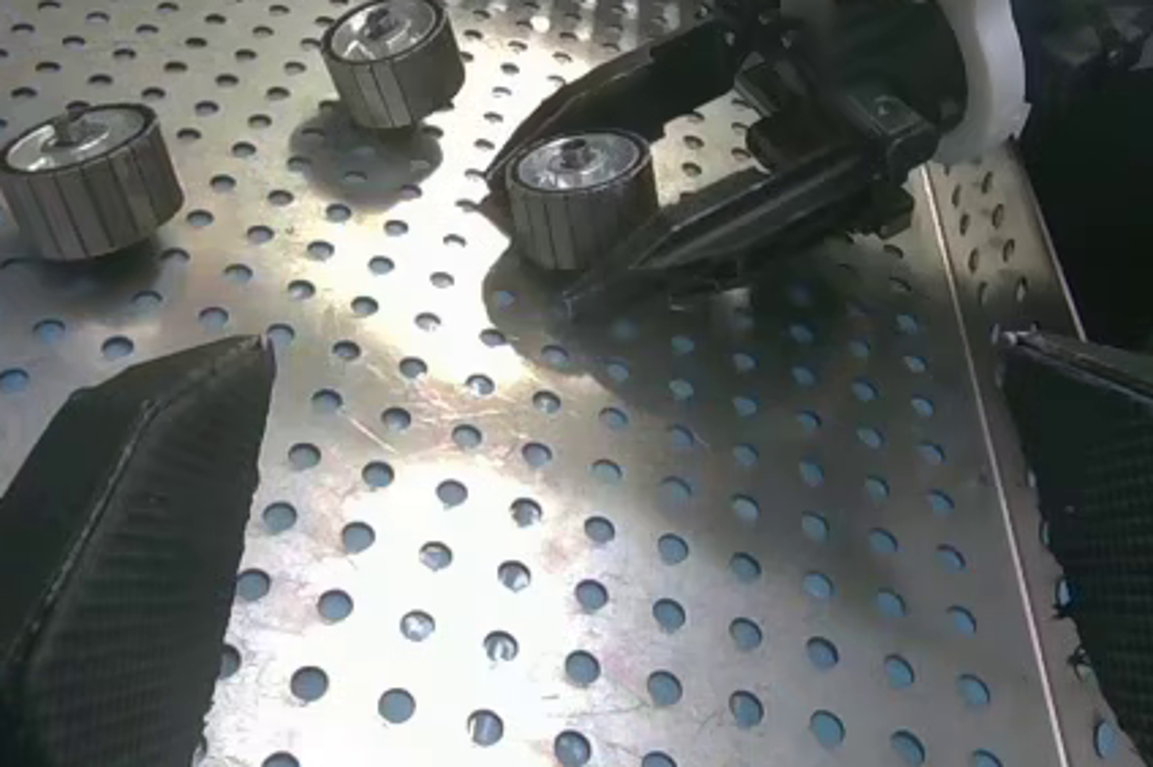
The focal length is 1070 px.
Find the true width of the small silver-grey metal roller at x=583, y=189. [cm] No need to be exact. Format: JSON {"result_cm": 4}
